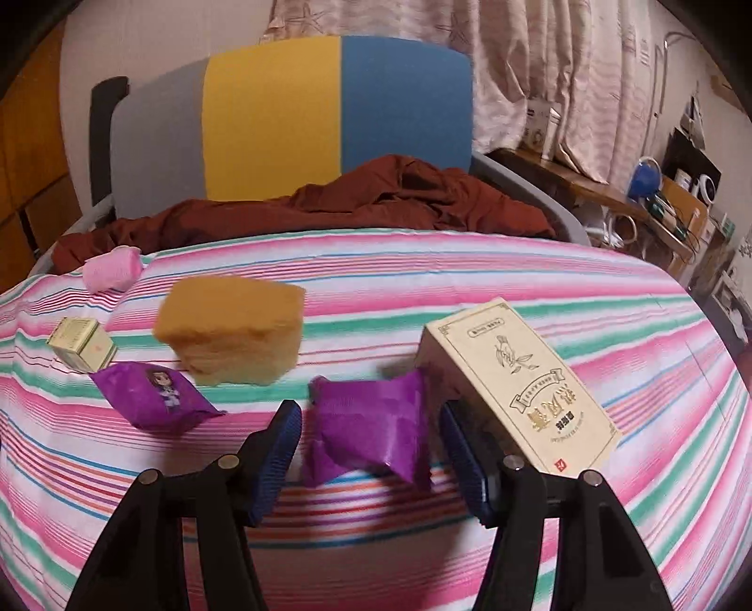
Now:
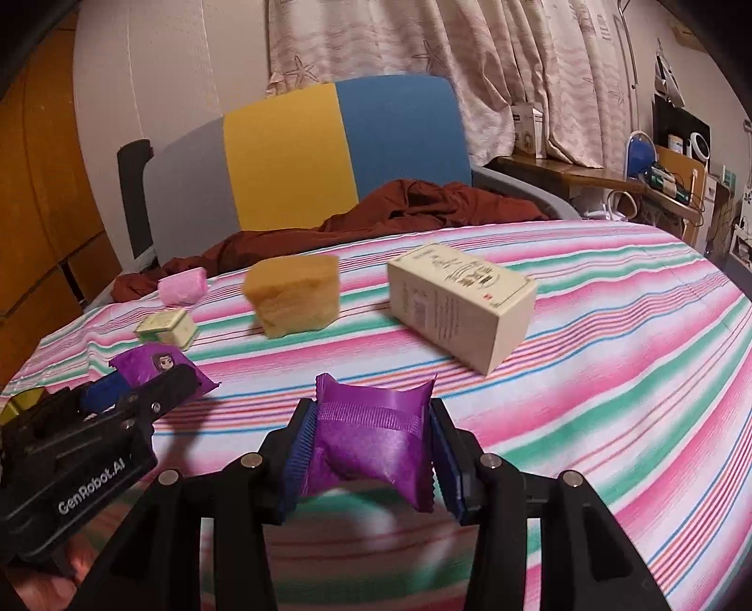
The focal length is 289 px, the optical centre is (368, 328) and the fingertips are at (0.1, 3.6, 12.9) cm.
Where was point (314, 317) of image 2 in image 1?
[262, 369]
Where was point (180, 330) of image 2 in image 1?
[90, 351]
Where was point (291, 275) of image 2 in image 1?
[225, 319]
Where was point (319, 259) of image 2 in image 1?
[273, 293]
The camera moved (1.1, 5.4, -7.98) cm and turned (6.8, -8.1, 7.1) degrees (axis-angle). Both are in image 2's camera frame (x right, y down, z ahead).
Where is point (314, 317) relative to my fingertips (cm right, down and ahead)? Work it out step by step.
Match in image 1: (262, 369)
Lens distortion: small
With the camera's turn undone = (262, 369) rotated by (-6.8, 8.1, -7.1) degrees = (312, 413)
Shift in y = 413 − 317 = 96 px
Pixels from centre = 413 − 328 = 85 px
Depth = (focal length × move down − pixels from centre × move ahead) ÷ shift = (289 × 5.4 − 85 × (-7.98)) ÷ 96 = (1560.6 − (-678.3)) ÷ 96 = 2238.9 ÷ 96 = 23.3 cm
Right of the camera = (x − centre x) × depth ÷ focal length = (314 − 368) × 23.3 ÷ 289 = -4.4 cm
Down from the camera = (y − centre y) × depth ÷ focal length = (317 − 328) × 23.3 ÷ 289 = -0.9 cm
Offset = (right, down, depth) − fingertips = (-4.4, -0.9, 23.3) − (0.1, 3.6, 12.9) = (-4.5, -4.5, 10.4) cm
Between the fingers? no
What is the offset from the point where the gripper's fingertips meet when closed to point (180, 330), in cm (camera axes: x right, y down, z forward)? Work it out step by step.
Match in image 1: (90, 351)
Lens distortion: too large to triangulate
Estimated depth ≈ 23.0 cm
Right of the camera ≈ -17.7 cm
Down from the camera ≈ 0.1 cm
Offset = (right, down, depth) − fingertips = (-17.7, 0.1, 23.0) − (0.1, 3.6, 12.9) = (-17.8, -3.5, 10.1) cm
Between the fingers? no
